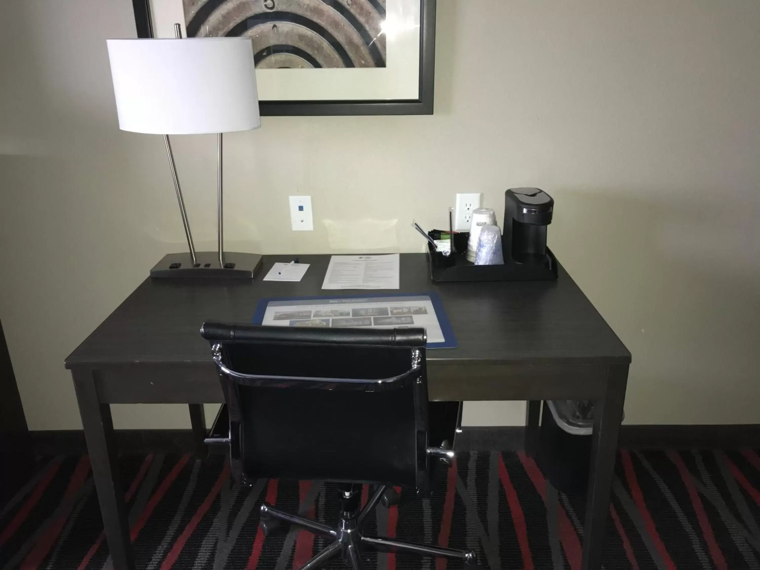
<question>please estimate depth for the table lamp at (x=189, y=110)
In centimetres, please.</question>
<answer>The estimated depth of the table lamp at (x=189, y=110) from the camera is 228 cm.</answer>
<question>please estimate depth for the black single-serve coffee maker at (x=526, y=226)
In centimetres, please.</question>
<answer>The estimated depth of the black single-serve coffee maker at (x=526, y=226) from the camera is 259 cm.</answer>
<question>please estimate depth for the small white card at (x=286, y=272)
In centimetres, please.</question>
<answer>The estimated depth of the small white card at (x=286, y=272) from the camera is 266 cm.</answer>
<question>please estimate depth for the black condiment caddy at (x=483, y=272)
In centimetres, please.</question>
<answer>The estimated depth of the black condiment caddy at (x=483, y=272) from the camera is 252 cm.</answer>
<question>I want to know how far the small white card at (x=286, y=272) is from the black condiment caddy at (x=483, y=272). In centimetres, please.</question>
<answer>The real-world distance between the small white card at (x=286, y=272) and the black condiment caddy at (x=483, y=272) is approximately 59 cm.</answer>
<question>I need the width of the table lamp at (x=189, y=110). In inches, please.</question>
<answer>The real-world width of the table lamp at (x=189, y=110) is close to 14 in.</answer>
